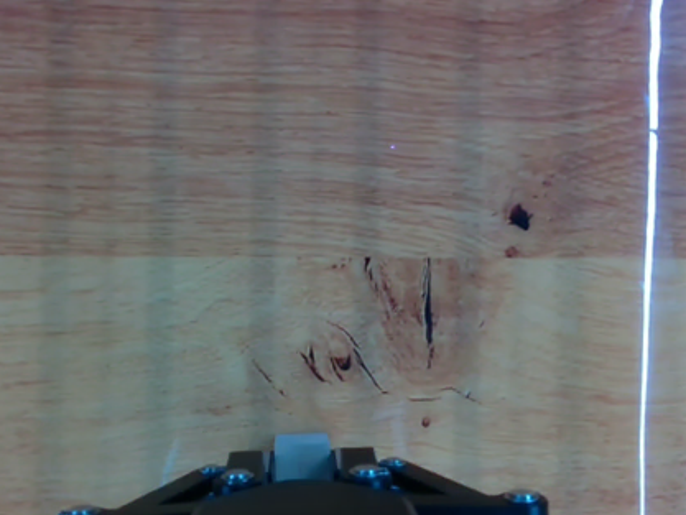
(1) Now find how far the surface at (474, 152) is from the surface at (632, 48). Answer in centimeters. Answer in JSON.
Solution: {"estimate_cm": 7.6}
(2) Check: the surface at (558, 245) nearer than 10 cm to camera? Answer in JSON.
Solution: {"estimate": false}
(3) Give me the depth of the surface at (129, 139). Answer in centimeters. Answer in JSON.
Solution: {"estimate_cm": 28.9}
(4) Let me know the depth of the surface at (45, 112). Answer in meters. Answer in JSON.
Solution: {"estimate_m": 0.286}
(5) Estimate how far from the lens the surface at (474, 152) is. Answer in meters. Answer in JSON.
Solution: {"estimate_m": 0.298}
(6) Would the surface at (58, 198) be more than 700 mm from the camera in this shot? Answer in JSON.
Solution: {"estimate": false}
